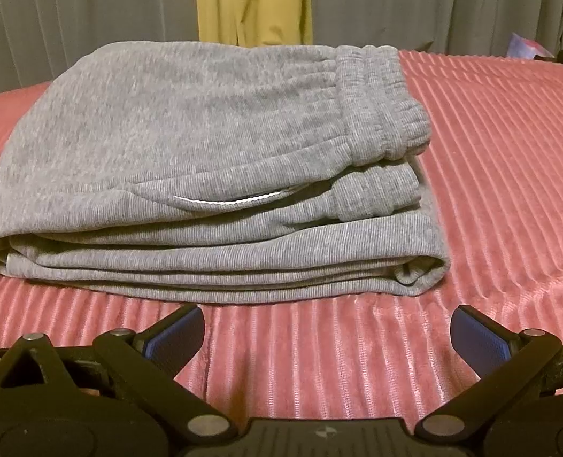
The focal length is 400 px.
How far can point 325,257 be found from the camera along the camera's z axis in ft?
0.672

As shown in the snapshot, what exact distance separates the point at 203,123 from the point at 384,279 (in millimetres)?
180

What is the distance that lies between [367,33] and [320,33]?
6.31 inches

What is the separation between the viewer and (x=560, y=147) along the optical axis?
1.077 ft

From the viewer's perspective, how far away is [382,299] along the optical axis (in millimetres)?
216

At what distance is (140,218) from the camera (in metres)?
0.204

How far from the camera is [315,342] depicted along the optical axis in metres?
0.201

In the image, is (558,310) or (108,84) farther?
(108,84)

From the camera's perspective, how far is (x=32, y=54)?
0.984 metres

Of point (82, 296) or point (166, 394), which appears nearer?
point (166, 394)

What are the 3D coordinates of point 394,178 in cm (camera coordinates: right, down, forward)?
(6.4, -2.8, 21.7)

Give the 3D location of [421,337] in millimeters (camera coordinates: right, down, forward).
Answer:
(74, 59, 196)

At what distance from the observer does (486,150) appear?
1.068ft

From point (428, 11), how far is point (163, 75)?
1155mm

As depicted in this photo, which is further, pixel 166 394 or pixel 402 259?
pixel 402 259

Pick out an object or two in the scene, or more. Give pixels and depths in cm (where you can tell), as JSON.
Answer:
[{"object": "bedspread", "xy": [562, 201], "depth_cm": 27.2}, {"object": "pants", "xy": [209, 169]}]

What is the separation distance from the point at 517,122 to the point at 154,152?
362 mm

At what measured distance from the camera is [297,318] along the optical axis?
0.213 m
